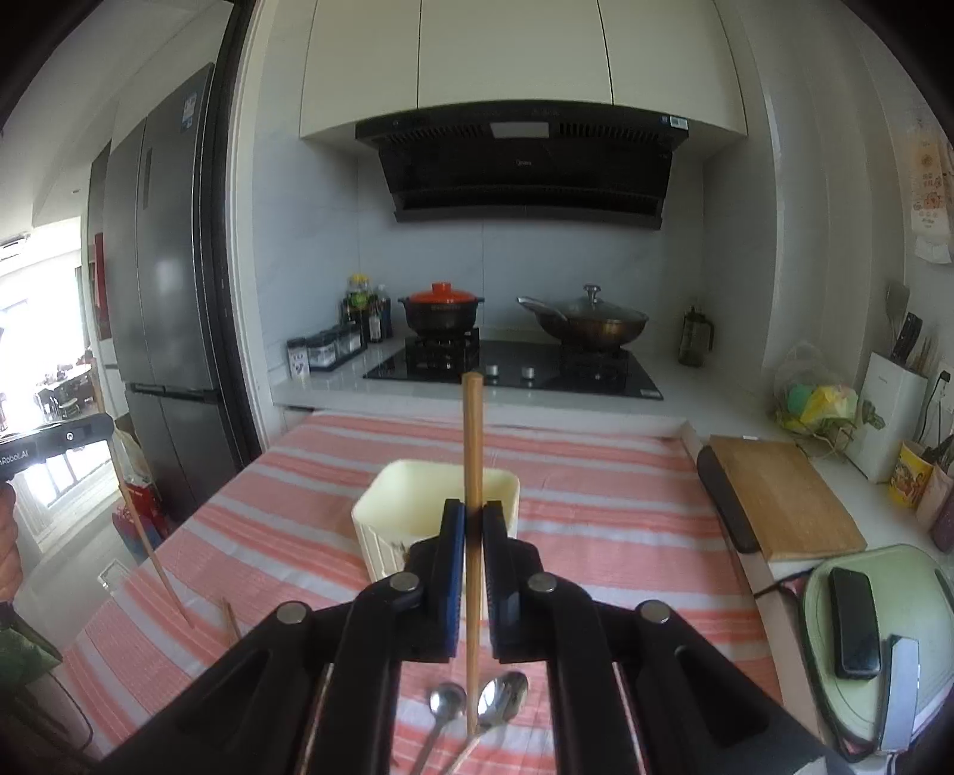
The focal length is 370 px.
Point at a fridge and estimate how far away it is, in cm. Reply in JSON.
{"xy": [183, 378], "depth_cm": 92.0}
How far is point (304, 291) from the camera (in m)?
1.01
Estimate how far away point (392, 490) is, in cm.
43.0
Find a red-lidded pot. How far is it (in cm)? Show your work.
Pixel: (445, 310)
Edge pixels: (405, 308), (477, 308)
Size in pixels = 477 − 405 = 72 px
True size ≈ 20.7 cm
Distance = focal length × true size / size in pixels = 370 × 20.7 / 72 = 106.4 cm
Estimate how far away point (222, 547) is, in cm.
43.7
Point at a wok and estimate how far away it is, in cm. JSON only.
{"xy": [588, 321], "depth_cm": 84.1}
